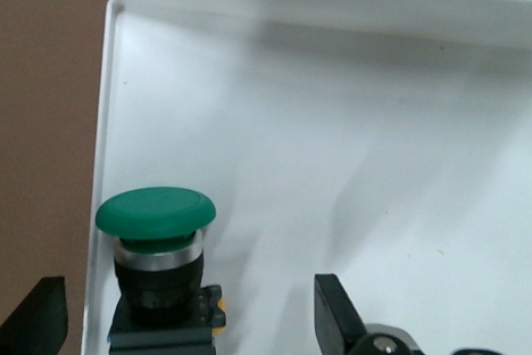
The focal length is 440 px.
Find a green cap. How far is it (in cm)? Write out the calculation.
Pixel: (149, 213)
Endpoints: (97, 213), (215, 213)
Apparent size = 215 − 97 = 118 px
Actual size ≈ 3.7 cm
Depth = focal length × actual size ÷ apparent size = 440 × 3.7 ÷ 118 = 13.8 cm
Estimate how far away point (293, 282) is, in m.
0.178
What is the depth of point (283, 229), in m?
0.174
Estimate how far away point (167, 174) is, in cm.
15.8
